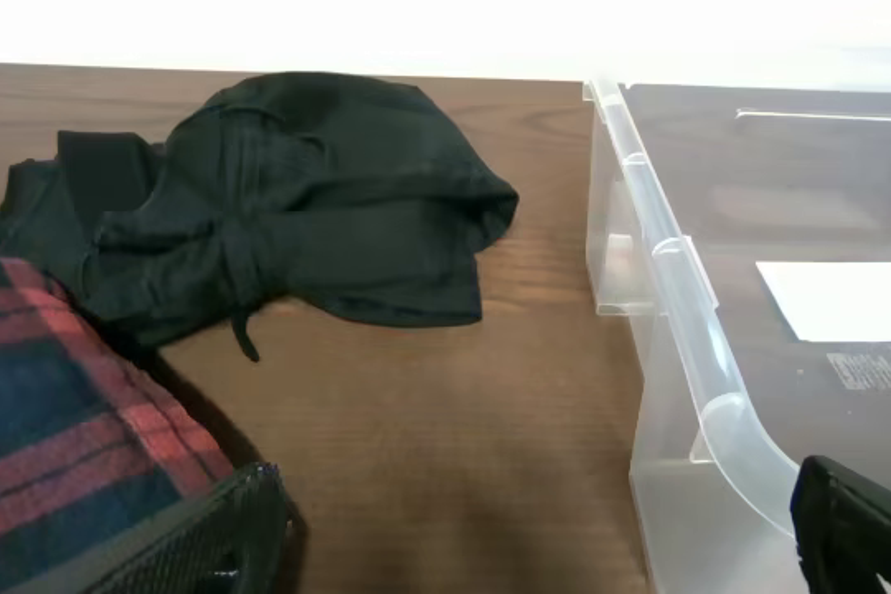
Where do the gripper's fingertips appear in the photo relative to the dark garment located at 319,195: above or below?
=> below
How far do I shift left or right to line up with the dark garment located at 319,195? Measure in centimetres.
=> 11.8 cm left
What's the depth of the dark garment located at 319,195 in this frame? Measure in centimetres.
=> approximately 30.6 cm
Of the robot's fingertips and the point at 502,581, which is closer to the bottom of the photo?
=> the point at 502,581
